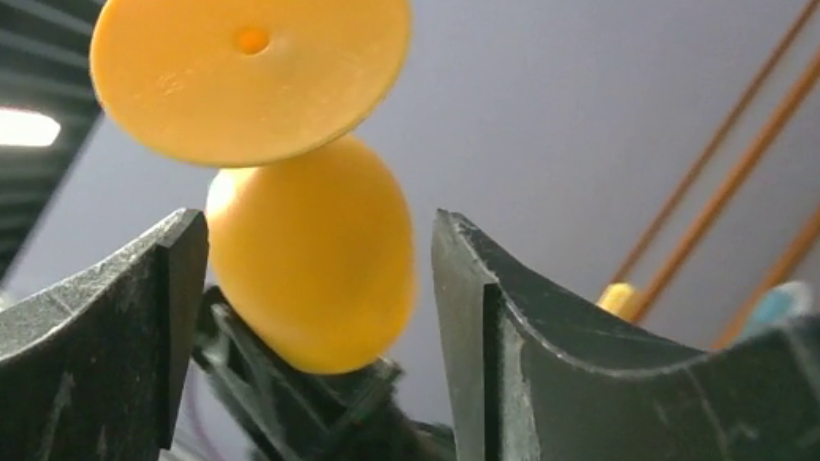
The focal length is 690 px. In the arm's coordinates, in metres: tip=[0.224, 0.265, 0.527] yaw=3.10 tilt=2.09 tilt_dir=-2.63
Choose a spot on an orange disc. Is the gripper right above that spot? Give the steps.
Orange disc: at (252, 34)
Where the gripper would land: (320, 228)
Gap right in the image ~ 0.028 m, after correcting for the viewing angle (in raw pixels, the point is left of the landing spot)
Gap up in the image ~ 0.000 m
Image right, in the arm's axes = (cos(yaw), sin(yaw)) = (cos(3.10), sin(3.10)) = (-0.999, 0.042)
Image up, in the arm's axes = (-sin(yaw), cos(yaw)) = (-0.042, -0.999)
Move = gap right * image right + gap up * image up = 0.028 * (-0.999, 0.042) + 0.000 * (-0.042, -0.999) = (-0.028, 0.001) m
Goal = tip + move = (0.224, 0.265) + (-0.028, 0.001) = (0.196, 0.266) m
Distance to move = sqrt((-0.028)**2 + 0.001**2) = 0.028 m
Lined up (within 0.02 m)? 0.028 >= 0.02, so no
